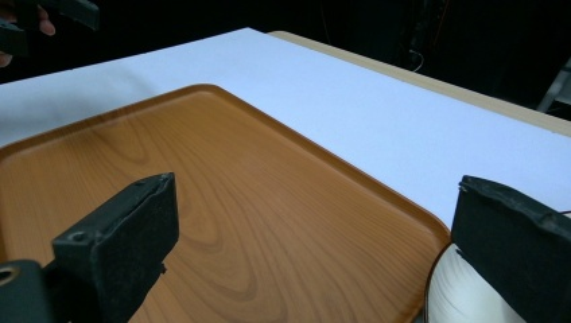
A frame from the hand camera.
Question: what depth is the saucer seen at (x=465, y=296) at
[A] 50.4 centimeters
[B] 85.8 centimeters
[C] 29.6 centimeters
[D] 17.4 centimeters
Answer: [D]

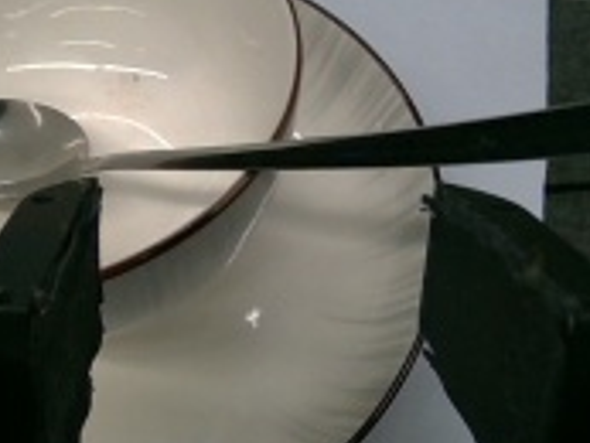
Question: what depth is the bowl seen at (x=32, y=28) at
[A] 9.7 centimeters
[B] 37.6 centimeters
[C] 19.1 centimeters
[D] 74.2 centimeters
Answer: [C]

